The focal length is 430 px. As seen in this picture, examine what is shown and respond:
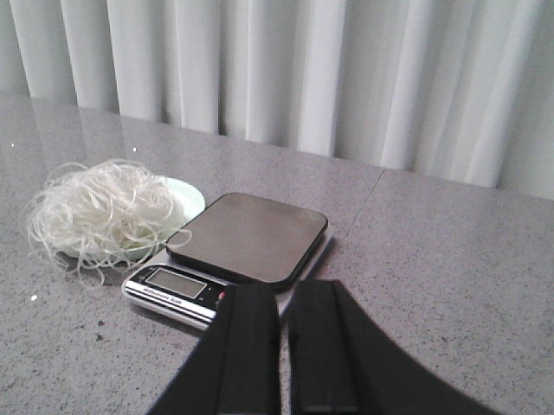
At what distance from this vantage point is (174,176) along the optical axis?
652mm

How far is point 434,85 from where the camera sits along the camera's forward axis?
26.11 inches

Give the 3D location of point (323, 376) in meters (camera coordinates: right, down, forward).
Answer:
(0.009, 0.032, 0.076)

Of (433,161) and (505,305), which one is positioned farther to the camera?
(433,161)

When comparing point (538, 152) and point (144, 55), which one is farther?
point (144, 55)

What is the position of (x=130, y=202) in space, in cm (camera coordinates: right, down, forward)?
(-15.2, 0.6, 45.1)

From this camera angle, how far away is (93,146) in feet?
2.46

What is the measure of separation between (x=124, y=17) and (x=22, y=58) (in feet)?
1.07

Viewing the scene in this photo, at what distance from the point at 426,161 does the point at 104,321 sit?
55.1cm

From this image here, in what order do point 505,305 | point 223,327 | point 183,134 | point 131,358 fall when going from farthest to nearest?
1. point 183,134
2. point 505,305
3. point 131,358
4. point 223,327

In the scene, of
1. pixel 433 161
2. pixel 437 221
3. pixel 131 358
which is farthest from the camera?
pixel 433 161

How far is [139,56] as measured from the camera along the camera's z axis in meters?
0.84

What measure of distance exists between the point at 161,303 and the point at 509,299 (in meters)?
0.34

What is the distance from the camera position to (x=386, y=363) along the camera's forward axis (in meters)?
0.07

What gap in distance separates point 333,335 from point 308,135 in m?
0.69

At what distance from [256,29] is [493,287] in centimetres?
51.9

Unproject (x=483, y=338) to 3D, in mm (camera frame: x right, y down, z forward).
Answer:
(185, 125, 381)

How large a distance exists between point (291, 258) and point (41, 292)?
0.793 feet

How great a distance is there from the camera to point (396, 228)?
1.777 ft

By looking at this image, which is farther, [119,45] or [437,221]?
[119,45]

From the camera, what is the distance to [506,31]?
1.927 feet

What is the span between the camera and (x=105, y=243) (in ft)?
1.38

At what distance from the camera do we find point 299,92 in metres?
0.76
